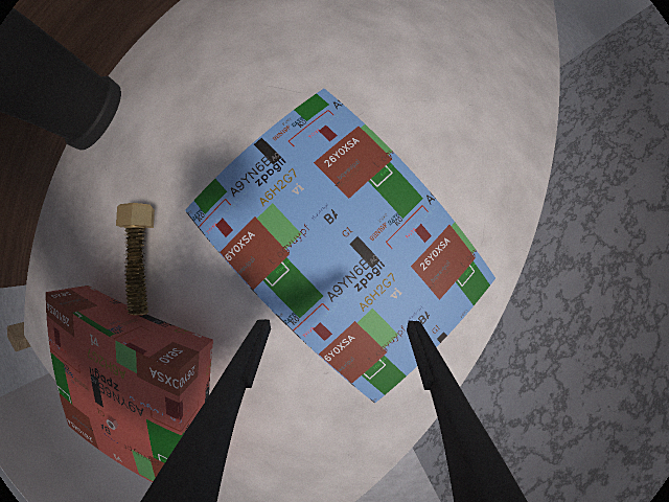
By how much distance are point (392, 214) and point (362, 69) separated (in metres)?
0.141

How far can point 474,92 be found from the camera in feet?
0.642

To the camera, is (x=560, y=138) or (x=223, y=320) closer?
(x=223, y=320)

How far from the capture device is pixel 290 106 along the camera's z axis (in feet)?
0.600

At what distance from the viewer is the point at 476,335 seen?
0.195 m

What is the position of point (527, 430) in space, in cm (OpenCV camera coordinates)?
(38.4, 35.7, 30.2)

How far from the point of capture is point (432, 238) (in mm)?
181

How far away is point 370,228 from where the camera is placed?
0.583ft

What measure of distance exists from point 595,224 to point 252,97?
2.378 ft

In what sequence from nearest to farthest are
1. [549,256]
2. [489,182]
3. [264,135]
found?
[264,135] → [489,182] → [549,256]

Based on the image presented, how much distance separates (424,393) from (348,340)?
97 mm

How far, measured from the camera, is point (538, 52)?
0.208 metres

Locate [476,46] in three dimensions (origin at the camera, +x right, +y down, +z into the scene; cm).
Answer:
(17.1, -24.7, 19.7)

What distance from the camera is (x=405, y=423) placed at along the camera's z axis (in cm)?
19.1

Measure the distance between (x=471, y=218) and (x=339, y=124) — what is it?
0.135 metres

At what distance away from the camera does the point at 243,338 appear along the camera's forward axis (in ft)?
0.594

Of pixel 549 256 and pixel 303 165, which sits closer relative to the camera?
pixel 303 165
